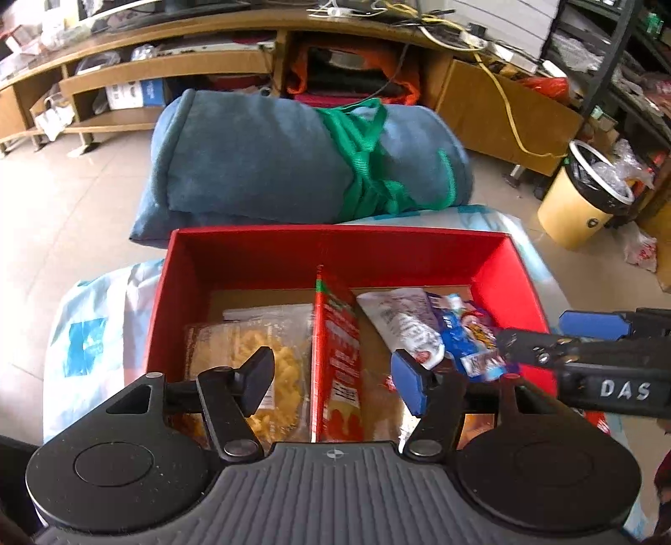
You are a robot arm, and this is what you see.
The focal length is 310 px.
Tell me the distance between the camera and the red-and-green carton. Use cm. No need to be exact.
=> Relative to the camera, the red-and-green carton sits at a depth of 21 centimeters.
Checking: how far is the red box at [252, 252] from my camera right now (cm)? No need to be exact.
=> The red box at [252, 252] has a depth from the camera of 23 centimeters.
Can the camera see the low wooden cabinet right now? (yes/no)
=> Yes
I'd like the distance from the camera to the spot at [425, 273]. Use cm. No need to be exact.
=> In this image, the depth of the spot at [425, 273] is roughly 28 centimeters.
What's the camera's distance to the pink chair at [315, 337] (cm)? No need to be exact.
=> I can't spot any pink chair.
